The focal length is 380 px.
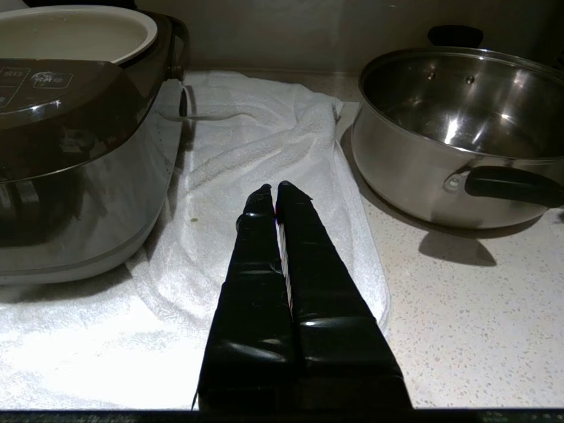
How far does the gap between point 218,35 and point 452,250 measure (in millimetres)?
467

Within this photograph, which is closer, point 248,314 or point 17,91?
point 248,314

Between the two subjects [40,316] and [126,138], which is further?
[40,316]

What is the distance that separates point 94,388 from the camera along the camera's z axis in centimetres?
28.0

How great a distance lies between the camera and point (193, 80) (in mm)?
592

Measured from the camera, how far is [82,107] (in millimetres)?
228

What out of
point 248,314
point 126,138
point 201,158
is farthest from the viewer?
point 201,158

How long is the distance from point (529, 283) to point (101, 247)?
1.303 ft

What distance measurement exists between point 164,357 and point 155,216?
120 millimetres

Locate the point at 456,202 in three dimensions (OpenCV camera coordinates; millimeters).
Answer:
(168, -8, 385)

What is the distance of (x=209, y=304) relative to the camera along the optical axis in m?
0.337

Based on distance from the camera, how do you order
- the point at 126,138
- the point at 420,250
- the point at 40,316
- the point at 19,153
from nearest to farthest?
the point at 19,153 < the point at 126,138 < the point at 40,316 < the point at 420,250

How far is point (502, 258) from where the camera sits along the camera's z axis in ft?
1.340

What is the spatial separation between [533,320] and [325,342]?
0.367 m

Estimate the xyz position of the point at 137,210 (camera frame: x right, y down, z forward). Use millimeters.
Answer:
(-119, -1, 303)

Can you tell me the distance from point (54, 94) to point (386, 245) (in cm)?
32.8

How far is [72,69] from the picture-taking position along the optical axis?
240 millimetres

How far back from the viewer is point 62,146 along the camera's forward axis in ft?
0.751

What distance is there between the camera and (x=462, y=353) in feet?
1.092

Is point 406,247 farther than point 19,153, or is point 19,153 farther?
point 406,247

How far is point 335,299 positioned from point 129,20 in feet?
1.513

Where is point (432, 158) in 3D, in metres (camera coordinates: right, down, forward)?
(0.137, -0.048, 0.364)

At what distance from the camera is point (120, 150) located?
10.26 inches
